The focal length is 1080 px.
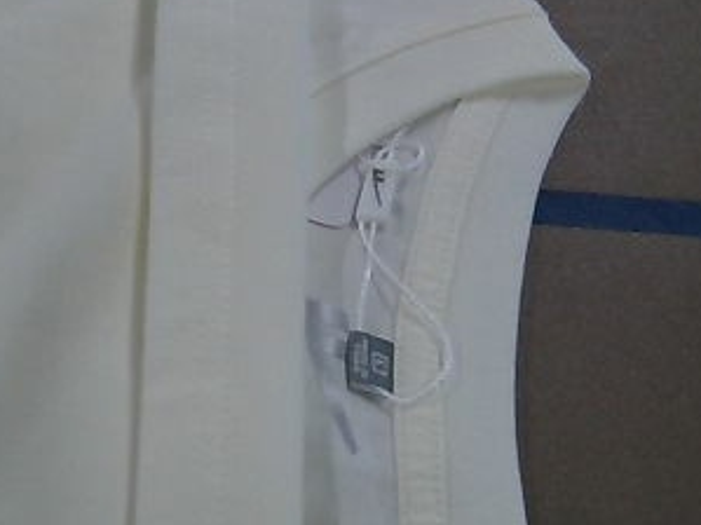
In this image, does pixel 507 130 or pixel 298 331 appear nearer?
pixel 298 331

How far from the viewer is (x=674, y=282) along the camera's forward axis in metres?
0.278

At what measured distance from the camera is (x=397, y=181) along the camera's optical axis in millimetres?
282

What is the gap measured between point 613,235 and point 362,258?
0.207ft

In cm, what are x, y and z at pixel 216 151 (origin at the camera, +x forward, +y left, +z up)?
(27.9, 3.4, 2.8)

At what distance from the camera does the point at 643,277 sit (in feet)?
0.910

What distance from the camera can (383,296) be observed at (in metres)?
0.267

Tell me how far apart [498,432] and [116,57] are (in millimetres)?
140

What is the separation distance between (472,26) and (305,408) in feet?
0.389

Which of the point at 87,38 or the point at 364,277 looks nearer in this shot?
the point at 364,277

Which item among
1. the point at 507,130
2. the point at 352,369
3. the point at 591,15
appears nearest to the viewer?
the point at 352,369

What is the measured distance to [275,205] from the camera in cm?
27.3

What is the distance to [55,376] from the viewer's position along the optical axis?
9.80 inches

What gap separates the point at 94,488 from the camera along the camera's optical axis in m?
0.237

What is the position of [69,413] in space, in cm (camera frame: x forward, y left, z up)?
(24.5, 6.5, -3.5)

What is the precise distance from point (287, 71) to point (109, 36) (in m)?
0.049

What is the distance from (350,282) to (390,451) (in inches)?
1.72

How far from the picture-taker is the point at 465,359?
0.262 meters

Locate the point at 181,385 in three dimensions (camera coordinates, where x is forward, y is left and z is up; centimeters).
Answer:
(25.0, 3.9, -2.9)

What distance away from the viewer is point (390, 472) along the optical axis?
0.812 ft

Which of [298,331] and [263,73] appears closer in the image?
[298,331]

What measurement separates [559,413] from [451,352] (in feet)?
0.093

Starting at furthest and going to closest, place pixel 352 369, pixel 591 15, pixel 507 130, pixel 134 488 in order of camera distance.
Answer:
pixel 591 15
pixel 507 130
pixel 352 369
pixel 134 488
